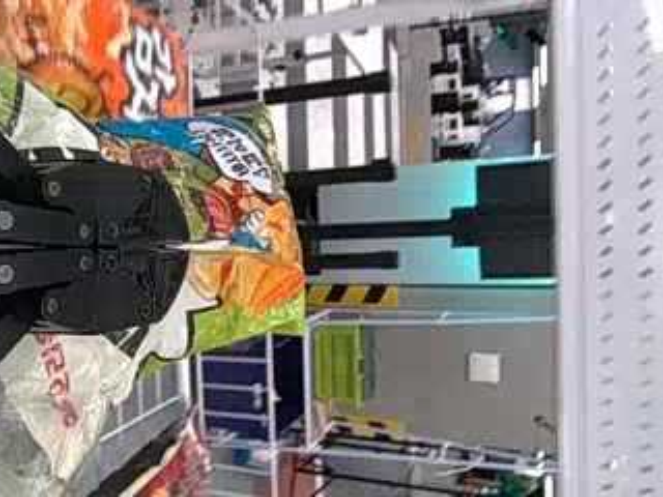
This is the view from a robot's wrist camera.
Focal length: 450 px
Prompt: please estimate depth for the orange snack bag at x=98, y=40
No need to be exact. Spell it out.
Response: Two hundred eighty millimetres

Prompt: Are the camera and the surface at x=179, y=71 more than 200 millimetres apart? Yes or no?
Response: Yes

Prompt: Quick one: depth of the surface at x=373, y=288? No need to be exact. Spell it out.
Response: Two thousand one hundred seventeen millimetres

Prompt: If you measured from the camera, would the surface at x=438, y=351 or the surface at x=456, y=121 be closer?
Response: The surface at x=438, y=351

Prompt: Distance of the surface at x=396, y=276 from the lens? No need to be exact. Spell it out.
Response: Two thousand seventy-nine millimetres

